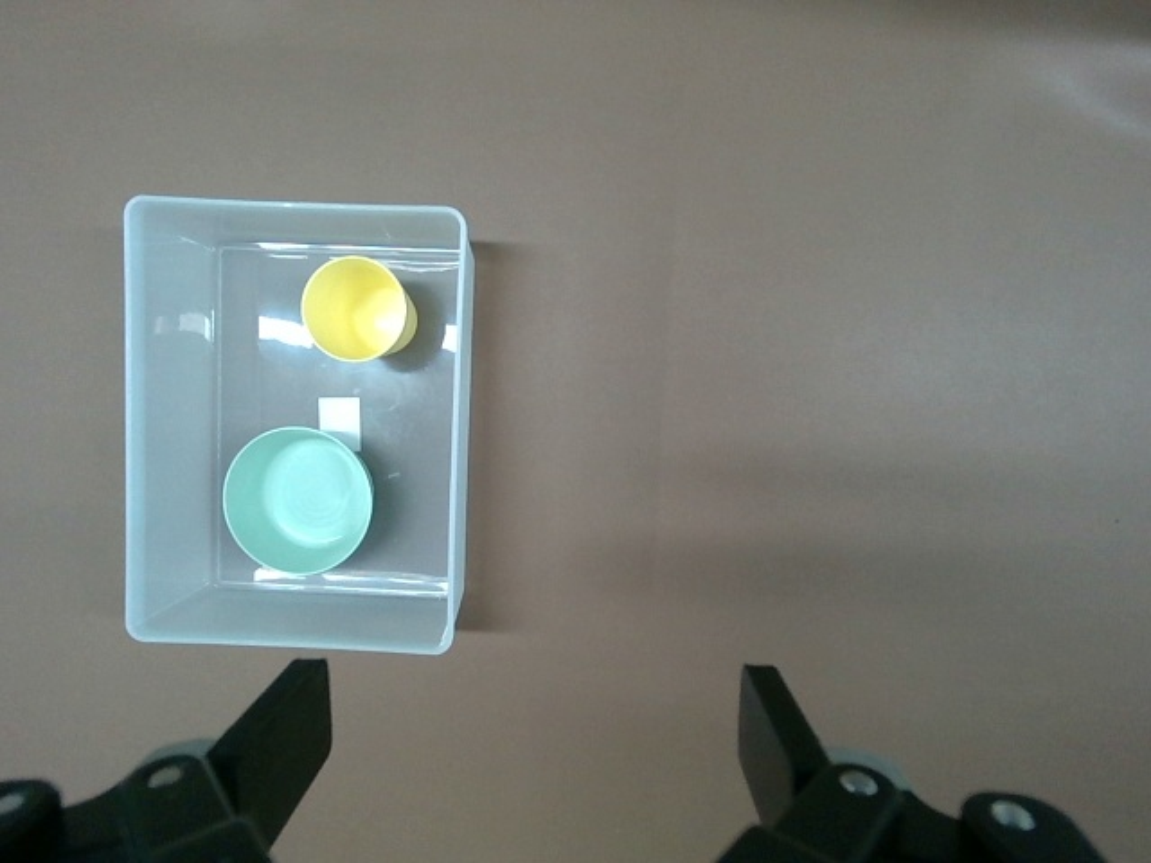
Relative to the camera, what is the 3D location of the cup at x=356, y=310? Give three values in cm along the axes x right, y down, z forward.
(-18.8, -10.8, 58.3)
